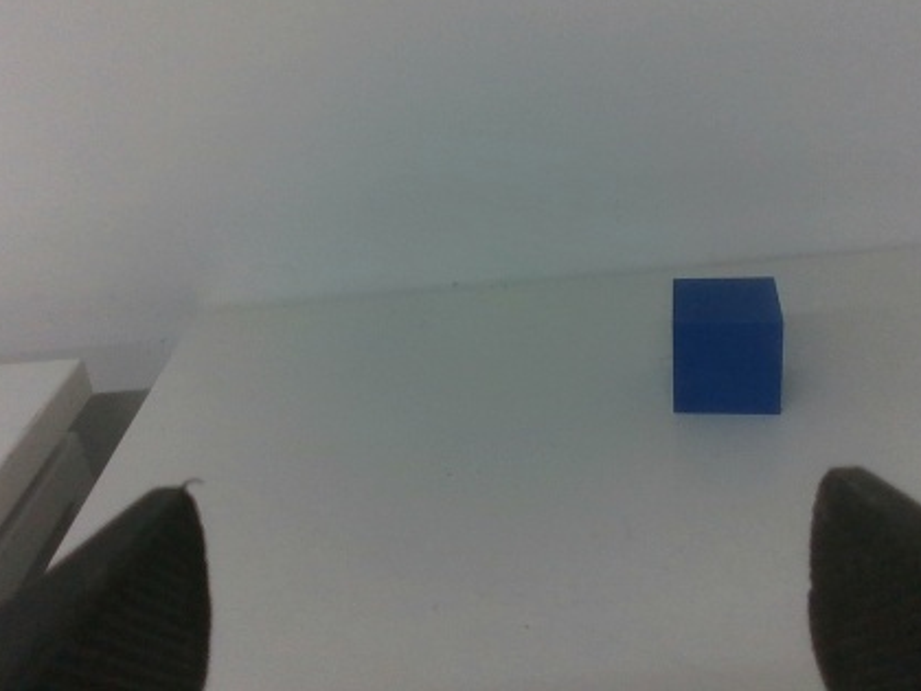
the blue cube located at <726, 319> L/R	Right
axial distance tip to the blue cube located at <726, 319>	13 inches
